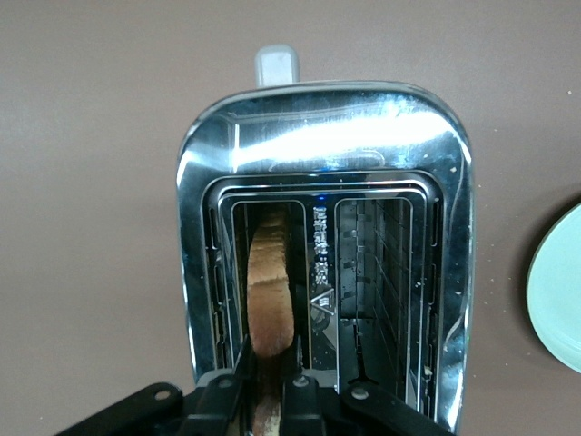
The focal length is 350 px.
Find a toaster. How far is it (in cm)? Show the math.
Position in the image: (366, 161)
Endpoints: (182, 257), (473, 257)
Size in pixels = 473 - 182 = 291 px
Actual size: about 14.6 cm
Distance = focal length * actual size / size in pixels = 350 * 14.6 / 291 = 17.6 cm
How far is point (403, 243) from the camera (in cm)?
17.8
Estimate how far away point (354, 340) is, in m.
0.221
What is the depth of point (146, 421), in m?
0.100
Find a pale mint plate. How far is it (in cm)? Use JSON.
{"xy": [554, 288], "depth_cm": 33.9}
